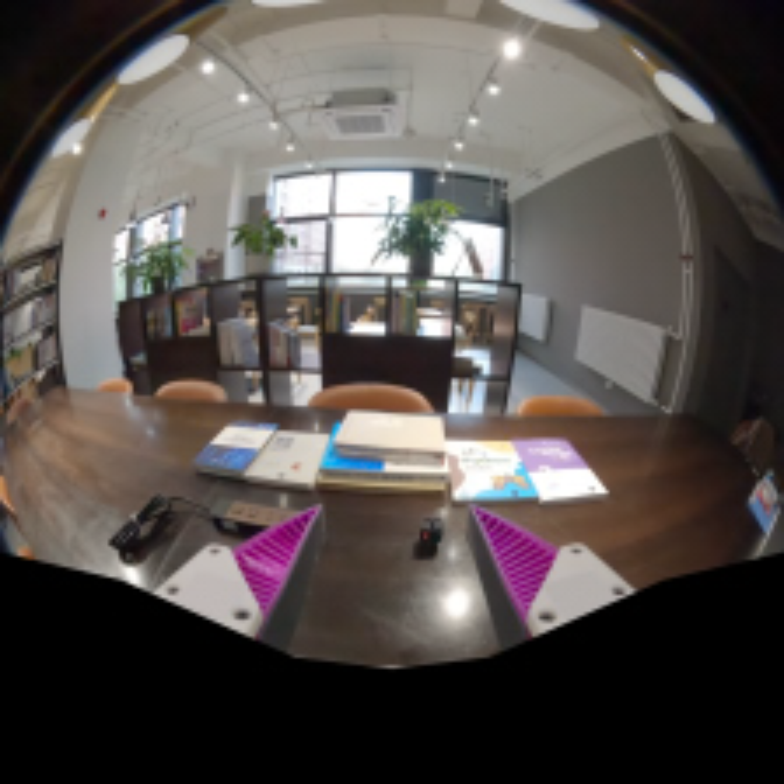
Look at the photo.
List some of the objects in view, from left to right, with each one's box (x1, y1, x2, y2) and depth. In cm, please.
1. dark wooden bookshelf: [119, 273, 522, 413], 174.8 cm
2. green potted plant: [122, 242, 192, 294], 167.9 cm
3. orange chair: [154, 378, 228, 402], 109.0 cm
4. book: [192, 420, 276, 480], 70.3 cm
5. green potted plant: [231, 210, 298, 266], 180.8 cm
6. book: [245, 430, 329, 490], 70.8 cm
7. orange chair: [308, 382, 434, 413], 106.5 cm
8. book: [315, 472, 448, 494], 61.9 cm
9. book: [322, 424, 448, 483], 62.8 cm
10. book: [336, 410, 444, 466], 68.7 cm
11. green potted plant: [371, 196, 458, 276], 161.7 cm
12. small black object: [420, 518, 441, 556], 46.7 cm
13. book: [448, 441, 539, 504], 68.3 cm
14. book: [511, 438, 609, 504], 68.2 cm
15. orange chair: [518, 396, 606, 416], 107.1 cm
16. white radiator: [518, 294, 550, 343], 481.1 cm
17. white radiator: [574, 308, 668, 402], 242.4 cm

